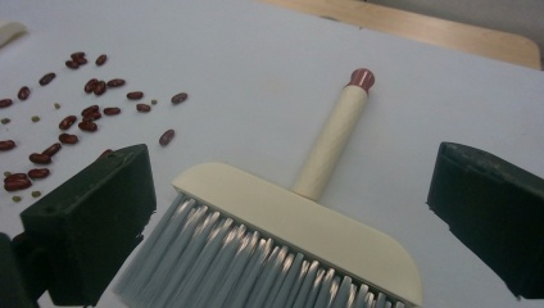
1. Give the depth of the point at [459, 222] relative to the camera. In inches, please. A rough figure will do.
3 inches
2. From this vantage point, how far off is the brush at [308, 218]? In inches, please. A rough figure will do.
7 inches
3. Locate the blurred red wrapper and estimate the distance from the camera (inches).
The camera can't see the blurred red wrapper from here.
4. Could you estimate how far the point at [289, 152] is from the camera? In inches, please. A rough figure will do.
9 inches
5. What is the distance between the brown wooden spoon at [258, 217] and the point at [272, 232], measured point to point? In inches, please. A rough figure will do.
I can't answer that: there isn't a brown wooden spoon in the photo.
